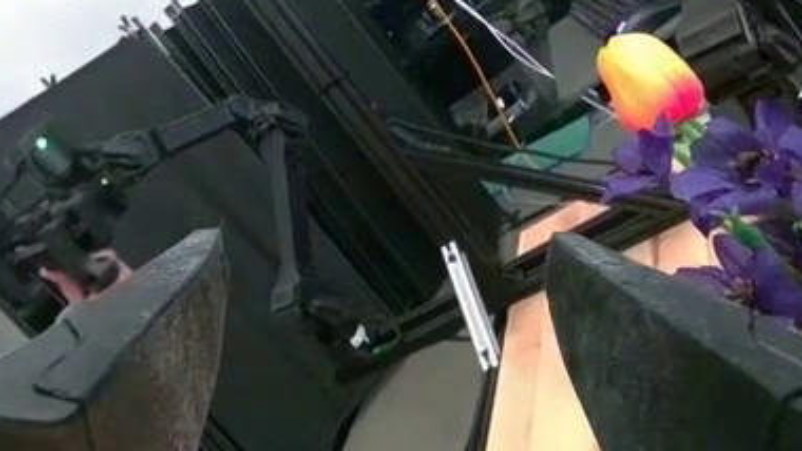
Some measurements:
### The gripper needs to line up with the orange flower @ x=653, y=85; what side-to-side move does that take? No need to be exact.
11 centimeters to the right

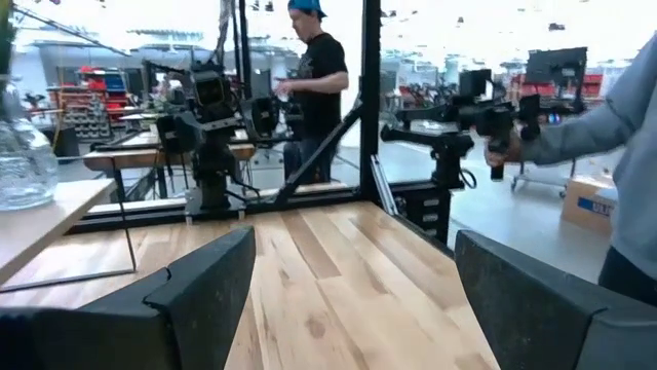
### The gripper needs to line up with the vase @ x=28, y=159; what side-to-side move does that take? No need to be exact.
33 centimeters to the left

